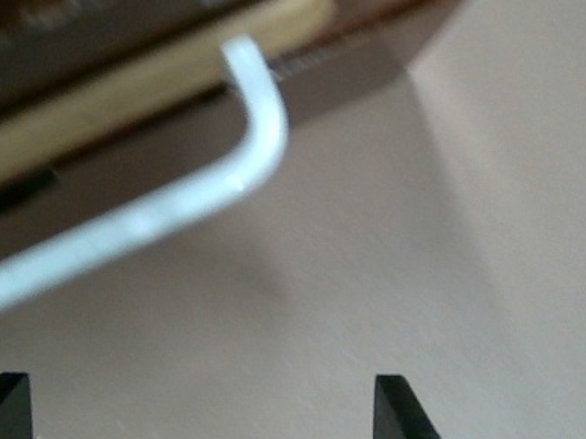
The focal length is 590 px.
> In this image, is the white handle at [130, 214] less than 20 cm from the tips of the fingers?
Yes.
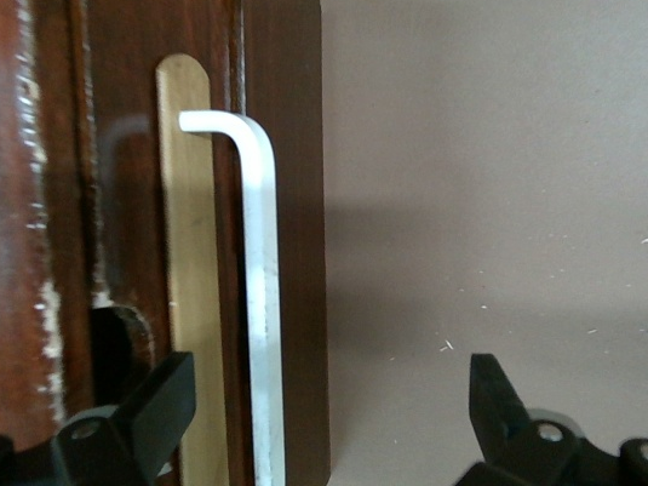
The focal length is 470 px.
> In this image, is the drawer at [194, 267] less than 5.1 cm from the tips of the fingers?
No.
